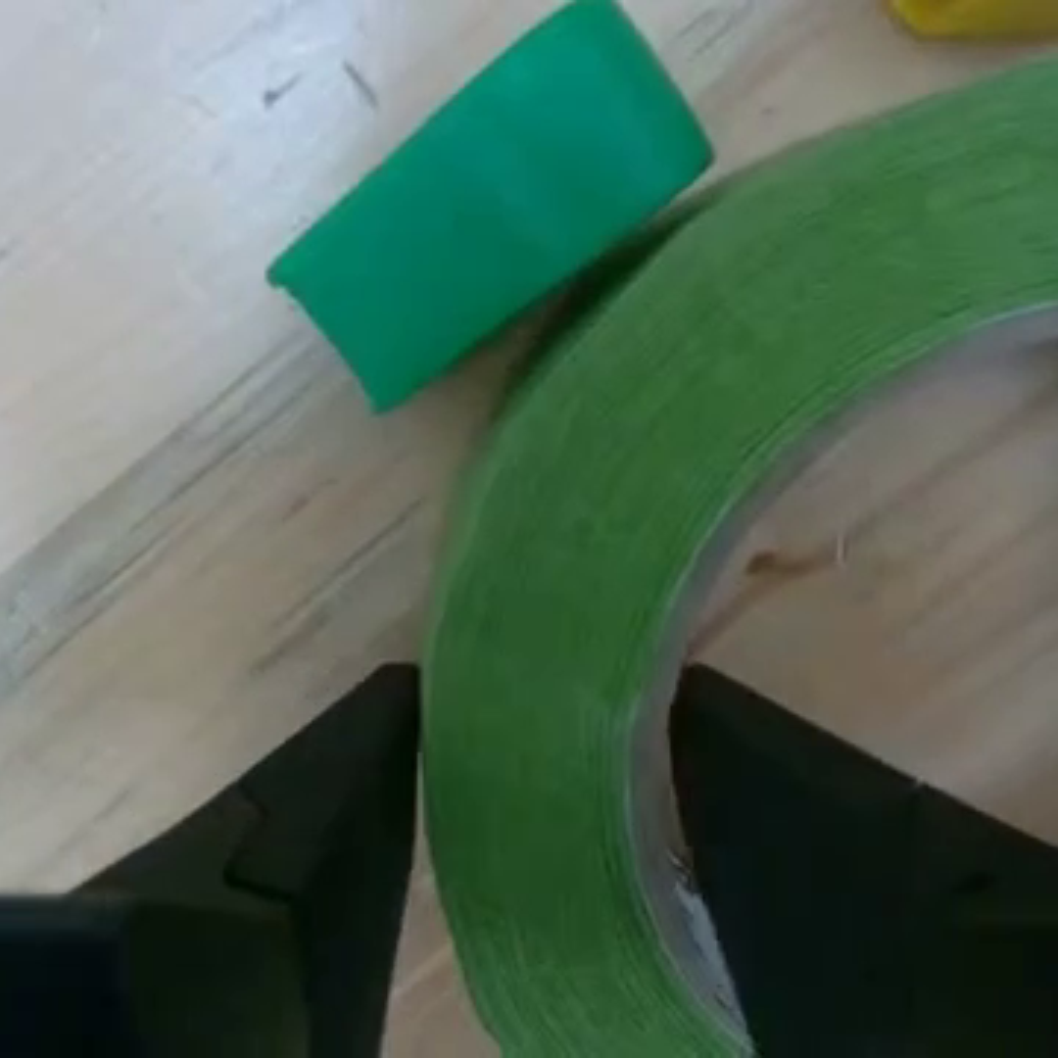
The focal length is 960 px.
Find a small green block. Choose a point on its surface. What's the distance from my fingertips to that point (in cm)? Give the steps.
Where the fingertips would meet: at (553, 704), depth ≈ 11.0 cm
Small green block: at (495, 201), depth ≈ 7.7 cm
Forward = object depth - fingertip depth = 7.7 - 11.0 = -3.3 cm
Right of the fingertips ≈ -0.8 cm
Down from the fingertips ≈ -4.6 cm
Distance = √(forward² + right² + down²) = √((-3.3)² + (-0.8)² + (-4.6)²) = 5.7 cm
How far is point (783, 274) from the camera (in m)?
0.073
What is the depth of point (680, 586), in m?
0.079
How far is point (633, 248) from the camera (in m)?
0.083
